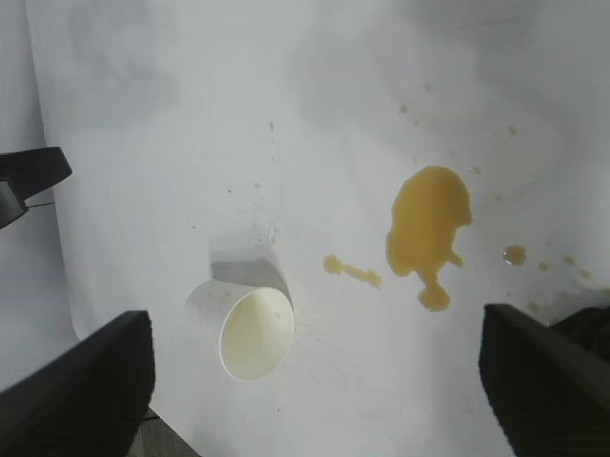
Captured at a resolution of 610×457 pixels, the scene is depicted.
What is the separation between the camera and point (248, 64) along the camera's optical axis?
0.37 metres

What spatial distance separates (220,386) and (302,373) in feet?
0.44

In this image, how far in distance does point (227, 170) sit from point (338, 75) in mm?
144

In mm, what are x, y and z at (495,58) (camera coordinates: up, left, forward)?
(79, -92, 243)

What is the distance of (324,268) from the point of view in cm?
35.3

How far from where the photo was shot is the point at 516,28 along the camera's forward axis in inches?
9.23

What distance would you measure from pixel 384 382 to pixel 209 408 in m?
0.26

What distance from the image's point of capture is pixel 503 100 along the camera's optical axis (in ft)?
0.80

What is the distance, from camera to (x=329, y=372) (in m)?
0.37

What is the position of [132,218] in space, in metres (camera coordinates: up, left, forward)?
(-0.001, 0.203, 0.566)

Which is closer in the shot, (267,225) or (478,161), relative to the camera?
(478,161)

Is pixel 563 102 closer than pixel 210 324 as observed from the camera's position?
Yes

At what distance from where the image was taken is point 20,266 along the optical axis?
2.661 feet

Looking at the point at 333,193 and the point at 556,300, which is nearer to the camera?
the point at 556,300

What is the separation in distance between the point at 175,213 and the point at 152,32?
6.74 inches

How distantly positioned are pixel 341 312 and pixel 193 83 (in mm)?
234

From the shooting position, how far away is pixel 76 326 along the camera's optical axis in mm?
785

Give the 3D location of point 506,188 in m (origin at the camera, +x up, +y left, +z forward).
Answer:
(0.015, -0.101, 0.250)

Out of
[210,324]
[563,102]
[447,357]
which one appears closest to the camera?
[563,102]

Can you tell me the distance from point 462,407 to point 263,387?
0.20m

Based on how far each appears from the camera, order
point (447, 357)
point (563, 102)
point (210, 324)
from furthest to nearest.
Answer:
point (210, 324) > point (447, 357) > point (563, 102)

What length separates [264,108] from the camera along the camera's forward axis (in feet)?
1.20

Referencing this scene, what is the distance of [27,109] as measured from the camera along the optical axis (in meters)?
0.75
